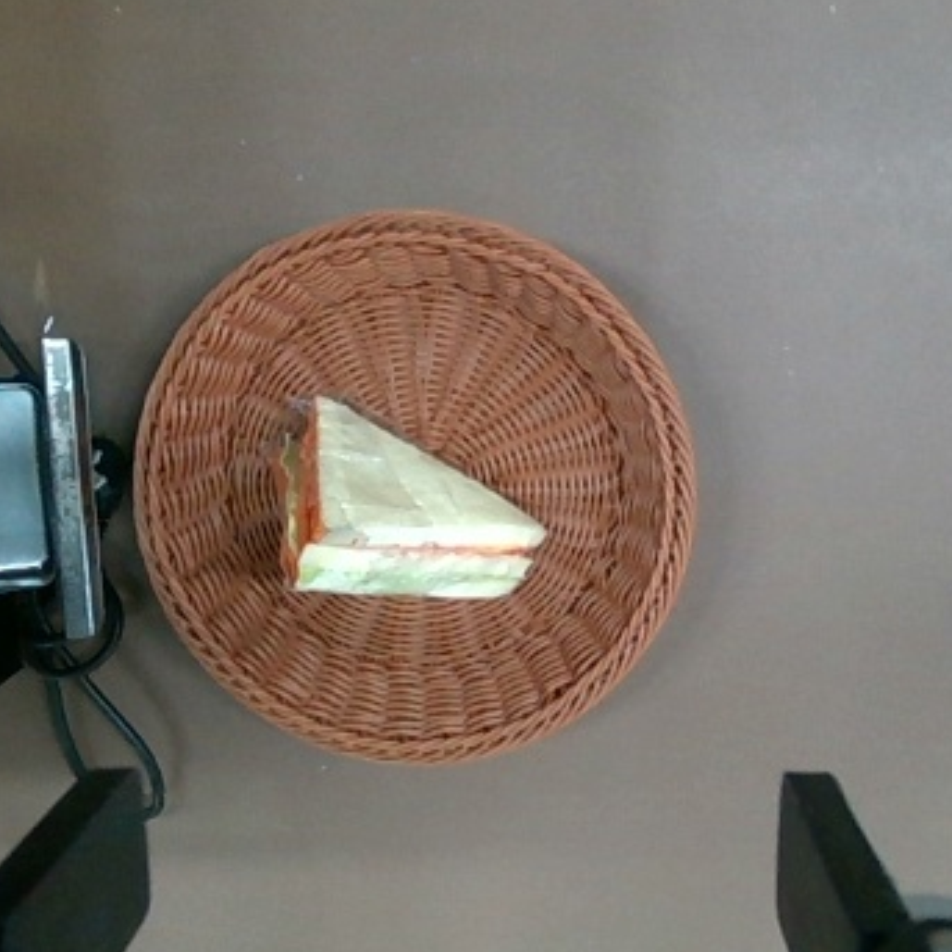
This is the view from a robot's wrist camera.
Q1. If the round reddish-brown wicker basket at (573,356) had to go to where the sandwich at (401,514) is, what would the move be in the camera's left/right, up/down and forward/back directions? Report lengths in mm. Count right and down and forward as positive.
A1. [-84, +81, -69]

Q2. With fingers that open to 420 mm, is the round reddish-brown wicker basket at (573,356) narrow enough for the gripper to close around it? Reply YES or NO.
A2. YES

